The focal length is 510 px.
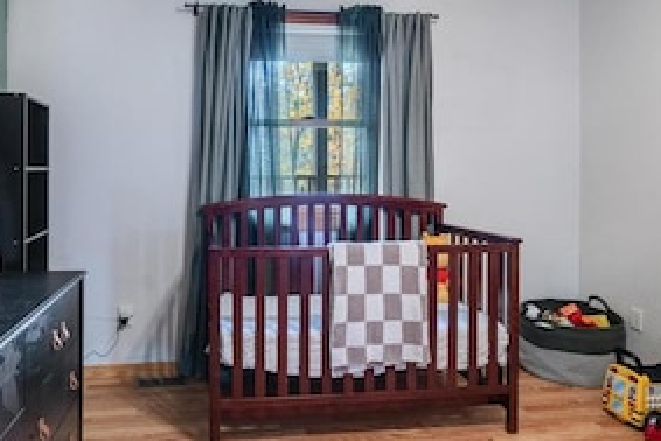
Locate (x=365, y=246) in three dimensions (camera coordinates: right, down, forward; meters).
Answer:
(0.11, 0.09, 2.16)

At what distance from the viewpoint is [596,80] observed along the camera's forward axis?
3244 mm

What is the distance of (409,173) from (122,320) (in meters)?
1.80

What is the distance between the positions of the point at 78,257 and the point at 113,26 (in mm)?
1278

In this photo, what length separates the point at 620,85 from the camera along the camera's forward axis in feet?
10.1

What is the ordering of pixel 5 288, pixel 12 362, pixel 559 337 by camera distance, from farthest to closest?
pixel 559 337 > pixel 5 288 > pixel 12 362

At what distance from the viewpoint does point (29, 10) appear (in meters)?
2.42

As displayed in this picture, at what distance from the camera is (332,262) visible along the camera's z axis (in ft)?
6.94

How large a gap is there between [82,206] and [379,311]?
5.46 feet

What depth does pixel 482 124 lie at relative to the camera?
10.6 feet

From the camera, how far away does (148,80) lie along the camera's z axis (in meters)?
2.63

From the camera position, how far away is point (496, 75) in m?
3.22

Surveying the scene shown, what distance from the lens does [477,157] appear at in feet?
10.7

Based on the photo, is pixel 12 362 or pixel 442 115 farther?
pixel 442 115

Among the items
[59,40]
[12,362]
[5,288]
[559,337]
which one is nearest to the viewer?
[12,362]

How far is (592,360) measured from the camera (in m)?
2.90

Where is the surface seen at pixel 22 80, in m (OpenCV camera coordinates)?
(-1.67, -0.76, 2.46)

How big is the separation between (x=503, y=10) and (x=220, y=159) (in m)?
1.97

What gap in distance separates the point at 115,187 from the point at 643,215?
2878mm

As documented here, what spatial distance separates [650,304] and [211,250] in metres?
2.38

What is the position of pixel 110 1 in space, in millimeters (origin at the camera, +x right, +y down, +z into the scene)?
(-1217, -1209, 2525)

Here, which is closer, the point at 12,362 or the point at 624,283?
the point at 12,362

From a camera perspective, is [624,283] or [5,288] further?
[624,283]
